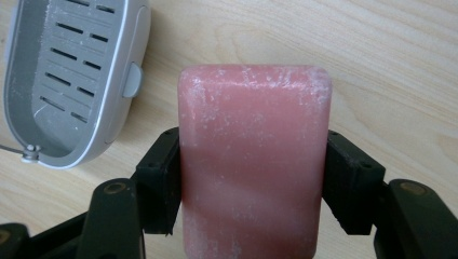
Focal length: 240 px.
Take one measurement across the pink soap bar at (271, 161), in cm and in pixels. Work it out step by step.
Physical size: about 4.9 cm
Edges: (182, 161), (323, 161)
Apparent size = 323 - 182 = 141 px
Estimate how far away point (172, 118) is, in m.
0.18
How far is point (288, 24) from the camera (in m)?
0.16
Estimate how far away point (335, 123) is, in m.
0.16
